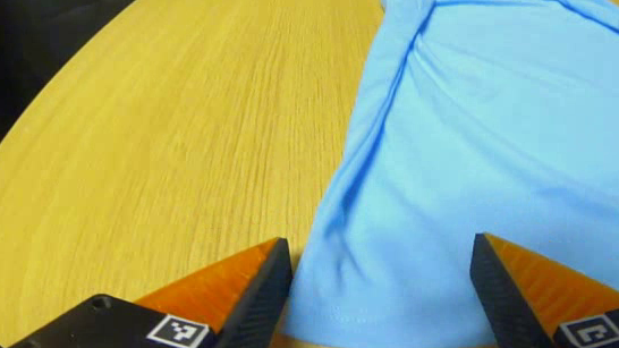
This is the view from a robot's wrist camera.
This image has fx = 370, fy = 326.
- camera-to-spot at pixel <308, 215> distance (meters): 0.172
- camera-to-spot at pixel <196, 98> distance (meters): 0.257
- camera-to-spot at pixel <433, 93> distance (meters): 0.208
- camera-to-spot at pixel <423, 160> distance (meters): 0.179
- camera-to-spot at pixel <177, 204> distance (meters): 0.191
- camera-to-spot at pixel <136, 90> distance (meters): 0.284
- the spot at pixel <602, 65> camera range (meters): 0.190
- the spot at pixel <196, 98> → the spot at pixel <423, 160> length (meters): 0.171
